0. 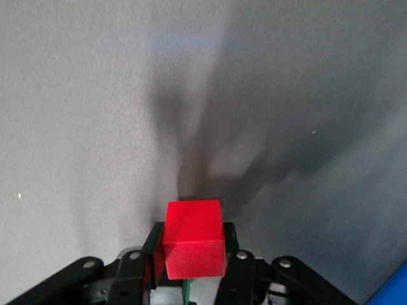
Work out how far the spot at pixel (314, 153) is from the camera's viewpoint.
15.3 cm
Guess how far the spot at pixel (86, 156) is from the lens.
16.1 cm
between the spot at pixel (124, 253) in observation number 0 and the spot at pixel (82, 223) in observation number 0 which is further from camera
the spot at pixel (82, 223) in observation number 0
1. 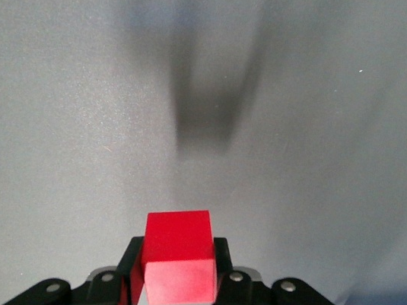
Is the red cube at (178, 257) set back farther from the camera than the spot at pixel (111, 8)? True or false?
false
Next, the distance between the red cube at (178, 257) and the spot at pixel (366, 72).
16.9 cm
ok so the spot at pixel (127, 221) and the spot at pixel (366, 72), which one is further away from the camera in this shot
the spot at pixel (127, 221)
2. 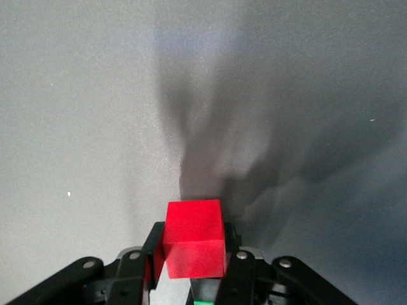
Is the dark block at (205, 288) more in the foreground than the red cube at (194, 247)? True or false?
false
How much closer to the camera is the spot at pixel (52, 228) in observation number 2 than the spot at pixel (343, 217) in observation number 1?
6.2 cm
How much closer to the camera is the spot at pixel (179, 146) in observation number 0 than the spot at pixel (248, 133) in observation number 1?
5.8 cm
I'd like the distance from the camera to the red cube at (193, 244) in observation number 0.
13.4 cm
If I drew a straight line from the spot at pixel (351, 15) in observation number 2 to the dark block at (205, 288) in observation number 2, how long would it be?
17.5 cm
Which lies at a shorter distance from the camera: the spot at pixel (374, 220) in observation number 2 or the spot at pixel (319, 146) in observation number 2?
the spot at pixel (319, 146) in observation number 2
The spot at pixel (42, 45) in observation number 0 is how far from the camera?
12.6 cm
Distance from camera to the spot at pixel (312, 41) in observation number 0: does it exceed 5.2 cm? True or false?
true
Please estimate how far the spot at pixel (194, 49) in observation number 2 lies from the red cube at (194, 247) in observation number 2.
10.4 cm
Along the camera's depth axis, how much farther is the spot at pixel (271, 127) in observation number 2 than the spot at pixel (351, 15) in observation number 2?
3.2 cm
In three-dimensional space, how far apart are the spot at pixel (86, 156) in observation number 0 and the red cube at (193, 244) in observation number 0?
9.0 cm
